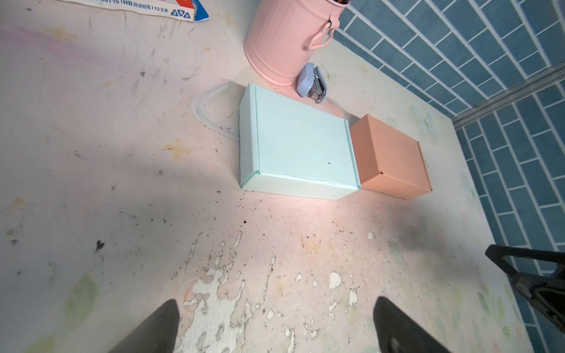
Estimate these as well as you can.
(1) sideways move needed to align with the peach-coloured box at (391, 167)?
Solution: Lining my fingers up with the peach-coloured box at (391, 167) takes a sideways move of 19.0 cm to the right.
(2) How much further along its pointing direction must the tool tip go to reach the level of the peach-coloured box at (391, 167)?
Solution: In the pointing direction, the distance still to close between the jaws and the peach-coloured box at (391, 167) is 23.5 cm.
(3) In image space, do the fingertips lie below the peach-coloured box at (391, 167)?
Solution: Yes.
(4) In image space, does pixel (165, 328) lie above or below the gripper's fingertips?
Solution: In the picture, pixel (165, 328) is below the gripper's fingertips.
